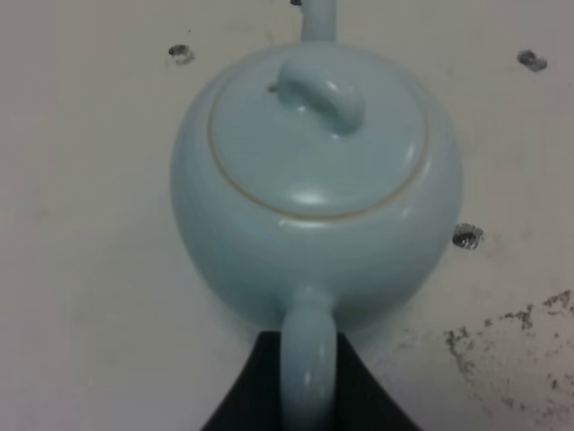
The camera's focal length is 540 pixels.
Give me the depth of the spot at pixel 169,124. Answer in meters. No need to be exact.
From the lens, the spot at pixel 169,124 is about 0.22 m away.
